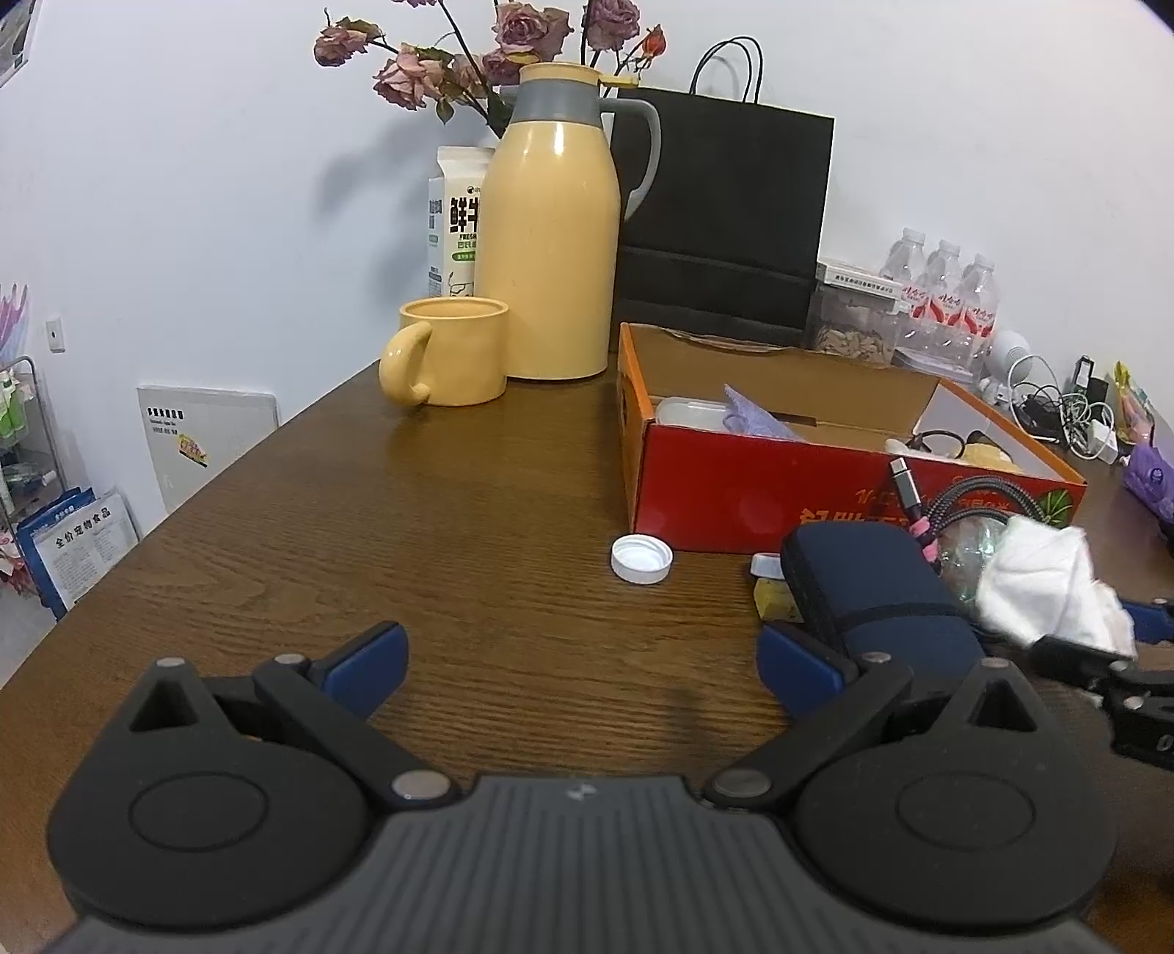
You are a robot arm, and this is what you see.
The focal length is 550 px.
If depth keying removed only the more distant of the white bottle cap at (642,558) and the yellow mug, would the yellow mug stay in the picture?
No
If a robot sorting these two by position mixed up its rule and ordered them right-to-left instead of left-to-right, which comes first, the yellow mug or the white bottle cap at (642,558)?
The white bottle cap
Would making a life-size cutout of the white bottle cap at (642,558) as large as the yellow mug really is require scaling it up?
Yes
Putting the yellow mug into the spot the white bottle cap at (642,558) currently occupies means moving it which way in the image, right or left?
Right
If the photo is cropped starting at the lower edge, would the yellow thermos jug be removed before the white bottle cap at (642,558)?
No
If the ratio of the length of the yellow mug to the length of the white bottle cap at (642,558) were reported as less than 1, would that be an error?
Yes
